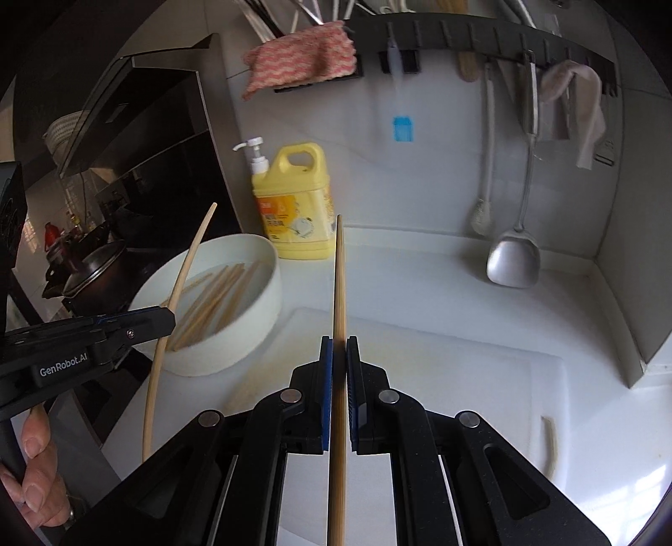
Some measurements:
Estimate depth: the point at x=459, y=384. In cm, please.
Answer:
Roughly 24.9 cm.
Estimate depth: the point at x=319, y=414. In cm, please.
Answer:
Roughly 7.4 cm.
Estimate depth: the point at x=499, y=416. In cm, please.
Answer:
Roughly 20.7 cm.
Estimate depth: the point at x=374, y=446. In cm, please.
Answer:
Roughly 6.6 cm.
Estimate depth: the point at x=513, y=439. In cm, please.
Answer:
Roughly 18.3 cm.
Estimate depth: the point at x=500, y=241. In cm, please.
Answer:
Roughly 33.6 cm.
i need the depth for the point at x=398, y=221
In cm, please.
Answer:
Roughly 46.7 cm.
